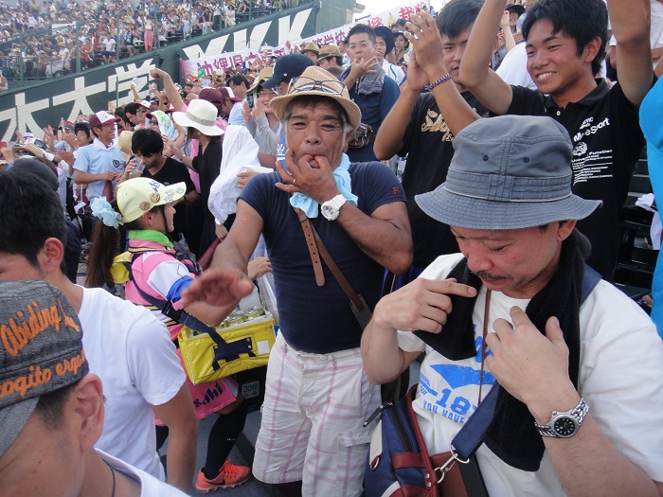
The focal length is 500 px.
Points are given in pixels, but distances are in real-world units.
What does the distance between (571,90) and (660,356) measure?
1.43 metres

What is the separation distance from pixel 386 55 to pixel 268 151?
12.6ft

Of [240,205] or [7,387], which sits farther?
[240,205]

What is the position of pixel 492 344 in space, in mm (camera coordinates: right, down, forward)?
(422, 252, 1317)

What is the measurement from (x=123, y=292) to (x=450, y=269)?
2429mm

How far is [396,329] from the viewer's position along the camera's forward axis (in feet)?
5.32

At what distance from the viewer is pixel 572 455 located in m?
1.16

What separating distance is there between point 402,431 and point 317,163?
1099mm

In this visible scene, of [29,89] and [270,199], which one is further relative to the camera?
[29,89]

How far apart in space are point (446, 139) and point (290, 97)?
0.84 m

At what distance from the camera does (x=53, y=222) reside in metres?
1.74

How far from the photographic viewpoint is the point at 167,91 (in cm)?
718

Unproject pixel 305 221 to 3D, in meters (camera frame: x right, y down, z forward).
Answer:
(-0.11, -0.11, 2.13)

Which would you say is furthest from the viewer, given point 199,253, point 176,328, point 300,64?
point 199,253

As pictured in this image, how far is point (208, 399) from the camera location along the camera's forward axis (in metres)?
2.91

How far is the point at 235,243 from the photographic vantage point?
2104 mm

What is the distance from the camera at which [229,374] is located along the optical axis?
291 cm

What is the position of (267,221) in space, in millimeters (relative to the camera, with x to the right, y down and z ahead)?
(-283, -122, 2219)

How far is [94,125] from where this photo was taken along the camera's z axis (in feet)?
24.1

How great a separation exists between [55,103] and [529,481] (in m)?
19.1

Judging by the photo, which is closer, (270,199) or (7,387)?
(7,387)

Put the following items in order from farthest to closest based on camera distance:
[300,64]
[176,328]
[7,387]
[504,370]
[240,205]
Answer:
[300,64]
[176,328]
[240,205]
[504,370]
[7,387]

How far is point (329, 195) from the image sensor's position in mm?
2035
